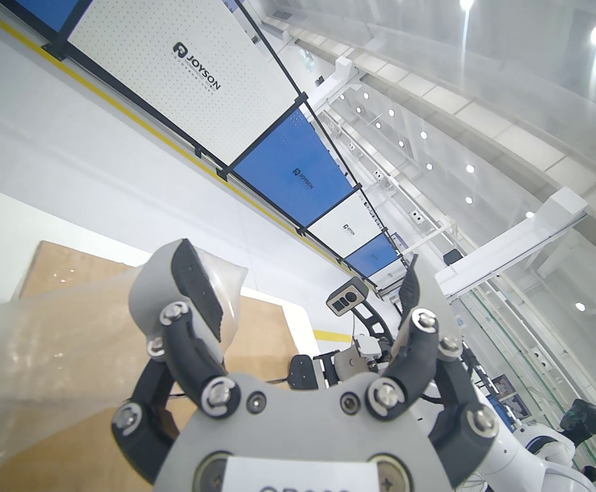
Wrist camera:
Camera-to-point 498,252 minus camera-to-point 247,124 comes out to 2.80 meters.
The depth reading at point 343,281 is 3.89 meters.
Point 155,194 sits 1.40 meters from the camera.
